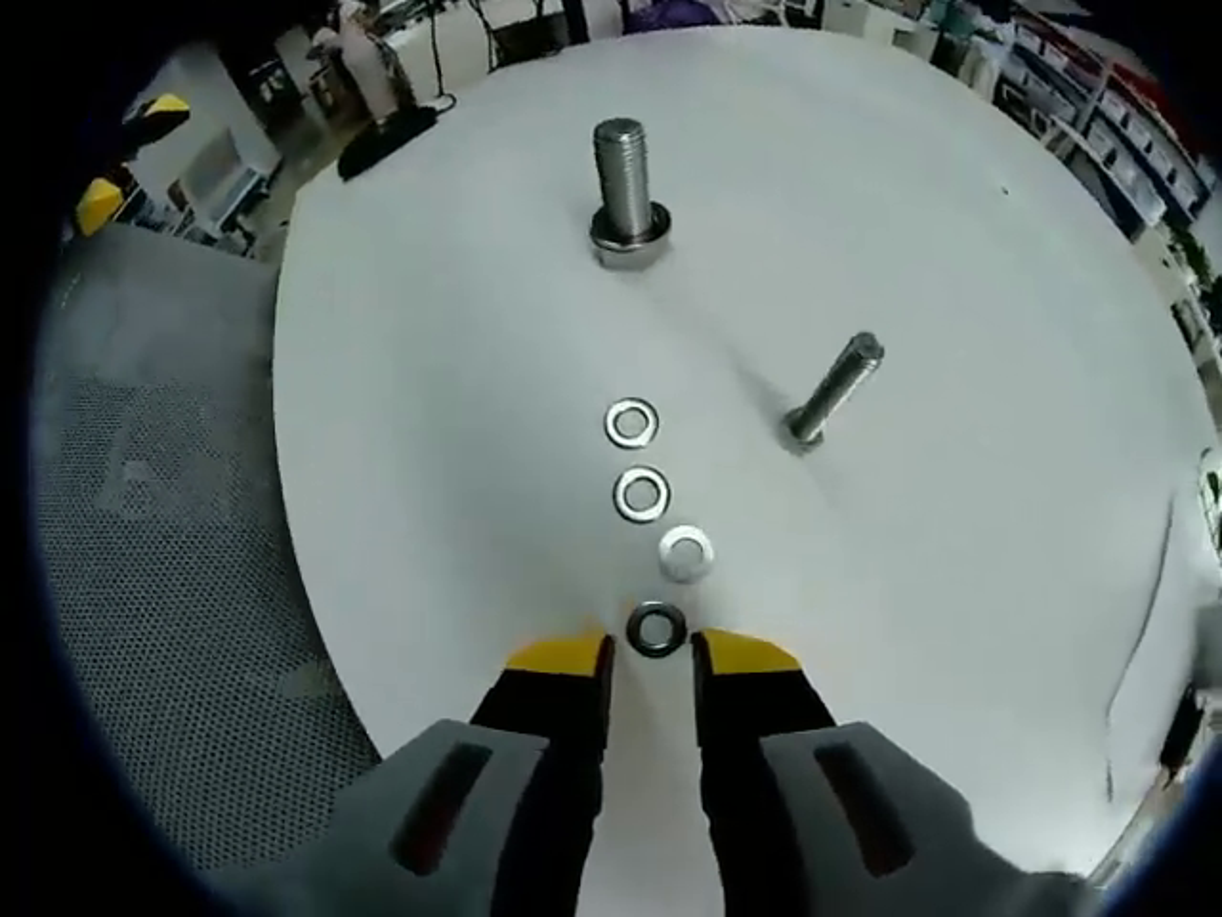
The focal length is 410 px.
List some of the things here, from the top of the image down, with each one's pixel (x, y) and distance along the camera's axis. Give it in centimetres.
- silver metal bolt: [631, 230]; 14.9 cm
- silver metal bolt: [862, 356]; 8.3 cm
- silver metal washer: [627, 405]; 14.7 cm
- silver metal washer: [634, 474]; 13.9 cm
- silver metal washer: [686, 553]; 13.0 cm
- silver metal washer: [655, 629]; 12.4 cm

